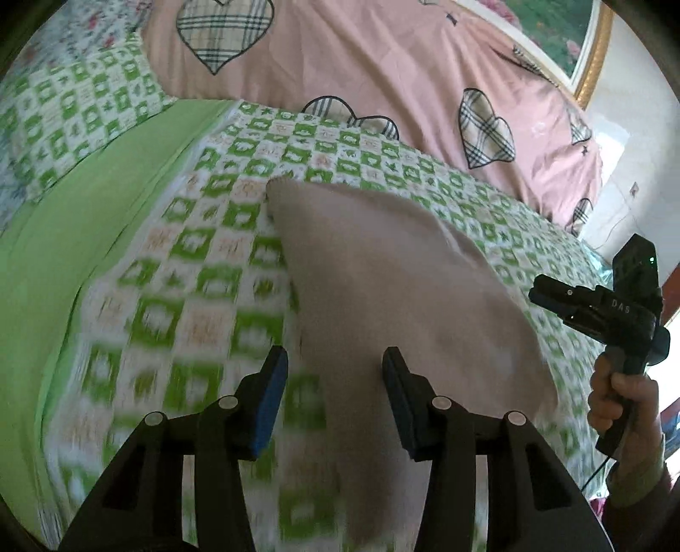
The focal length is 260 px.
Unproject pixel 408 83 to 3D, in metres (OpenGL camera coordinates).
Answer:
(0.138, 0.378, -0.371)

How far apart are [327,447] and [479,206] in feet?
1.652

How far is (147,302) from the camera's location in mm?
163

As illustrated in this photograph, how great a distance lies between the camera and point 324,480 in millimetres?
133

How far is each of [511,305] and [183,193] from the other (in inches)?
14.35

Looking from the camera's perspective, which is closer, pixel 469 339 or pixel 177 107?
pixel 469 339

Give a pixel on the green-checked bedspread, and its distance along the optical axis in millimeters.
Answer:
(179, 263), 202 millimeters

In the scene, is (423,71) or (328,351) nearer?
(328,351)

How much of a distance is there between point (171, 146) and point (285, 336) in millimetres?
325

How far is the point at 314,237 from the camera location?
0.634ft

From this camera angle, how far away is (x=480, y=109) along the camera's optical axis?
1.316 ft

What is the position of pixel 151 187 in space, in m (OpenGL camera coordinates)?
(-0.219, 0.117, -0.243)

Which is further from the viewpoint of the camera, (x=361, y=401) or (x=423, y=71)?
(x=423, y=71)

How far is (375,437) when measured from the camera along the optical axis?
11.5 centimetres

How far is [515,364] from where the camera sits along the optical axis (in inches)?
6.83

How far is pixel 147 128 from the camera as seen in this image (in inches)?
11.93

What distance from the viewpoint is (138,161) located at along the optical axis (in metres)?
0.259

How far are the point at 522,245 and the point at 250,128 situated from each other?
1.811 ft
